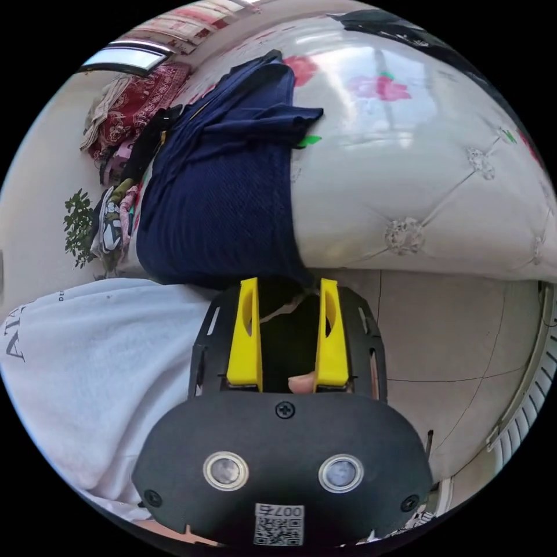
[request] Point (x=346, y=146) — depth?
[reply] It's roughly 113 millimetres from the lens.
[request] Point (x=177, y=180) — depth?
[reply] It's roughly 262 millimetres from the lens.
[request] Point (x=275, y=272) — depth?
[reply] It's roughly 211 millimetres from the lens.
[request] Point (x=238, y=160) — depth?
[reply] It's roughly 176 millimetres from the lens.
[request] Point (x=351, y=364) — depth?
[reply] It's roughly 62 millimetres from the lens.
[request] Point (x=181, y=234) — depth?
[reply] It's roughly 242 millimetres from the lens.
